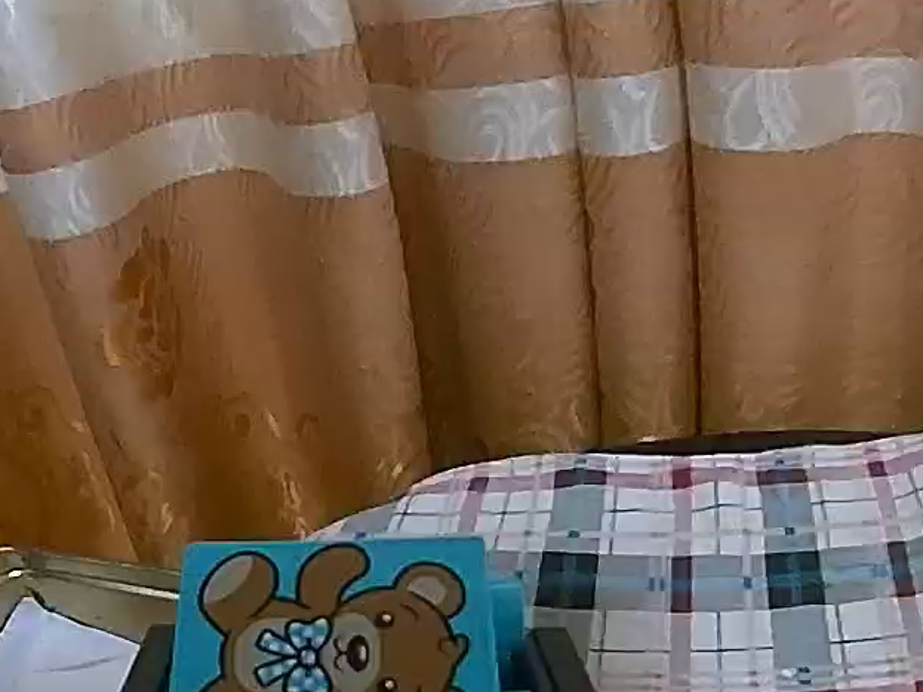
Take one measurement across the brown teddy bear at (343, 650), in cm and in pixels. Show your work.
Real span ≈ 2.8 cm
Endpoints: (221, 661), (465, 641)
Span in the image = sqrt((465 - 221)^2 + (661 - 641)^2) = 245 px
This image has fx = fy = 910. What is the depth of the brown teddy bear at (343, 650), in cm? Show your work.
Distance = focal length * real span / span in the image = 910 * 2.8 / 245 = 10.4 cm
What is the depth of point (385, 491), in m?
0.464
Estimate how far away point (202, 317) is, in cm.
48.1
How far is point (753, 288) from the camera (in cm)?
35.8
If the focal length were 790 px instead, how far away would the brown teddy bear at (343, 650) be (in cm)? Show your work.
Distance = focal length * real span / span in the image = 790 * 2.8 / 245 = 9.0 cm
